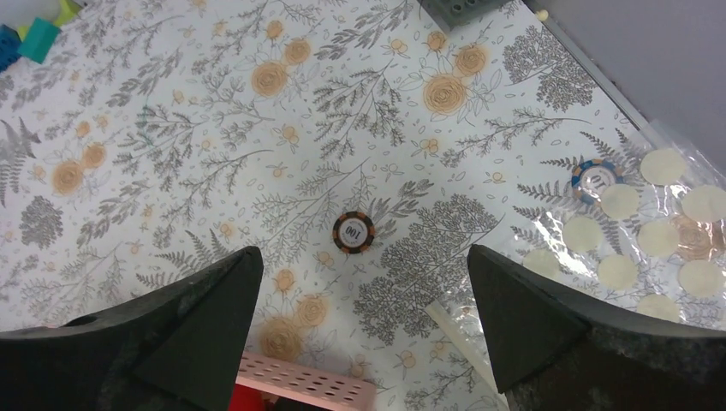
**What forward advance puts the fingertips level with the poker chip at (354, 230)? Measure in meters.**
0.125 m.

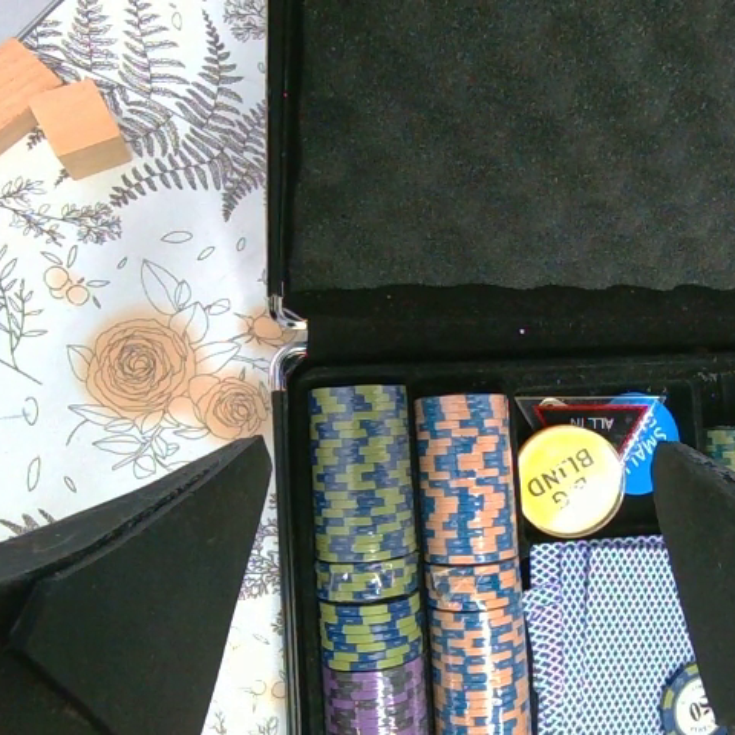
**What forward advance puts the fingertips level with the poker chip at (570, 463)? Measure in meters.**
0.079 m.

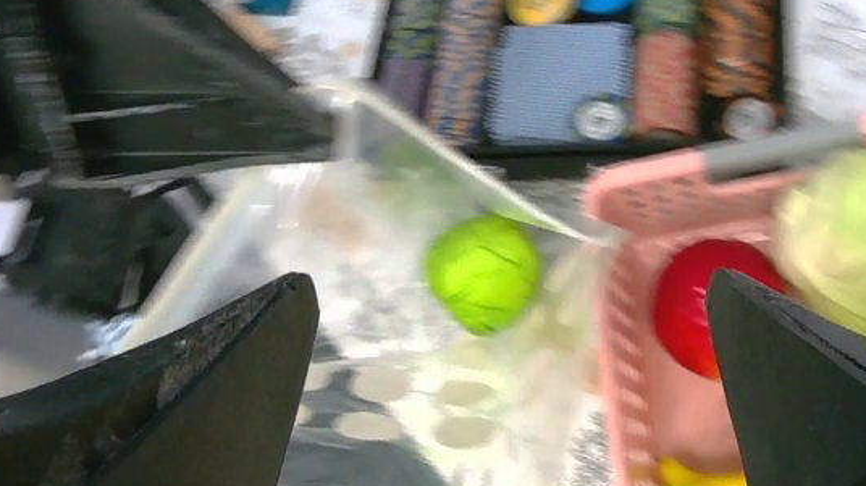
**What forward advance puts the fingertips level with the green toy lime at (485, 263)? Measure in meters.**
0.131 m.

